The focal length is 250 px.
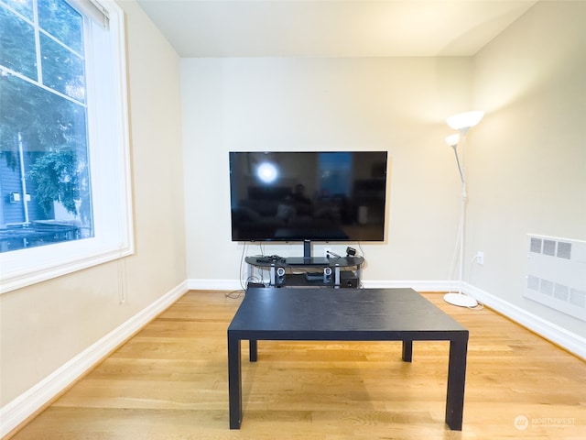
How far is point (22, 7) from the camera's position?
1.32 metres

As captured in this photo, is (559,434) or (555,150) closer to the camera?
(559,434)

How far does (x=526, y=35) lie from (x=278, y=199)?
8.14 feet

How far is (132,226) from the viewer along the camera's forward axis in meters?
1.92

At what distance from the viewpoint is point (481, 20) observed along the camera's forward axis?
214 cm

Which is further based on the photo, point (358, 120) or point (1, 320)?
point (358, 120)

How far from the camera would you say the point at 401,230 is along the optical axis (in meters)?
2.79

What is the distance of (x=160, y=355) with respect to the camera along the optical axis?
168cm

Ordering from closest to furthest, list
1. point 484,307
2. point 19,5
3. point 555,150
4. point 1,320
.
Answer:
1. point 1,320
2. point 19,5
3. point 555,150
4. point 484,307

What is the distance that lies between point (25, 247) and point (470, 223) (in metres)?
3.58

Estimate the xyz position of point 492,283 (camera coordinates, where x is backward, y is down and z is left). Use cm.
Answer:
(-242, 61, -191)

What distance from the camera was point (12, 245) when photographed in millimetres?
1267

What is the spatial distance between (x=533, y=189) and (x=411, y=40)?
169 centimetres

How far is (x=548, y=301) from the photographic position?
1.87 m

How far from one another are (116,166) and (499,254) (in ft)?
10.9

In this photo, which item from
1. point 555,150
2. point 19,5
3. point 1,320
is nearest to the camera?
point 1,320

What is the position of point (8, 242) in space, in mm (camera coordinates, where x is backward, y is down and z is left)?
(-1249, 111, 1412)

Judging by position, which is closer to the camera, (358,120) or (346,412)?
(346,412)

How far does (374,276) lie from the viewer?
283cm

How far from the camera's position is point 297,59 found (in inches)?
104

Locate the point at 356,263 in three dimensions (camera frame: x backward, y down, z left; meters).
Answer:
(-2.46, 0.43, -0.62)

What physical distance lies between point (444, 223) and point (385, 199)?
80cm

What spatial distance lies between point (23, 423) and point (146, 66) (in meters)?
2.41
